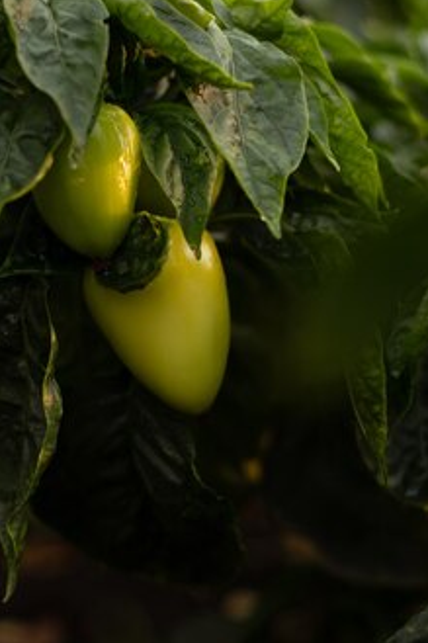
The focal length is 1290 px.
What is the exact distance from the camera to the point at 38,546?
1.89 m

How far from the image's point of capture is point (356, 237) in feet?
2.40

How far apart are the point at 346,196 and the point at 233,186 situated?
0.07 meters

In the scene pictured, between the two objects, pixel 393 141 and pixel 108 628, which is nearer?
pixel 393 141

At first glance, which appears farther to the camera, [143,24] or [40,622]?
[40,622]

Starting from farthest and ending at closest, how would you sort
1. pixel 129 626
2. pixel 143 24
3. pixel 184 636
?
pixel 129 626 > pixel 184 636 > pixel 143 24

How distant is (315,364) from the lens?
1.39ft

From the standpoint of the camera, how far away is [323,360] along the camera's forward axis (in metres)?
0.41

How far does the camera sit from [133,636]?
166 cm

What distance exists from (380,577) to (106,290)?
426 millimetres

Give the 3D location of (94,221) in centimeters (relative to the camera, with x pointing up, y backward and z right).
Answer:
(5, -65, -6)

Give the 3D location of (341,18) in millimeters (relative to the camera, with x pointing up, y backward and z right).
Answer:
(346, -1459, 145)

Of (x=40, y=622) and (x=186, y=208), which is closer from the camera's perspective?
(x=186, y=208)

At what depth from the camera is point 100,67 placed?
58cm

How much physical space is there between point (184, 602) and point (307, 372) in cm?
133

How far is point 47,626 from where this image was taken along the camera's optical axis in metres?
1.70

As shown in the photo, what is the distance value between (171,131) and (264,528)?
1311mm

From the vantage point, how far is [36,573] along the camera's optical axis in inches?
71.7

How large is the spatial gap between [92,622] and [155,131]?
3.78ft

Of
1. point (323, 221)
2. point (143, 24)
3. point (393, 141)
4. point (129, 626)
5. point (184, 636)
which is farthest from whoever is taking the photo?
point (129, 626)

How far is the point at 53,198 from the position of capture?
0.65 m

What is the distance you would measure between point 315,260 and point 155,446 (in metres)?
0.15

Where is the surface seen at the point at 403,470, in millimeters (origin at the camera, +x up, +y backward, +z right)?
(-85, -752, 108)
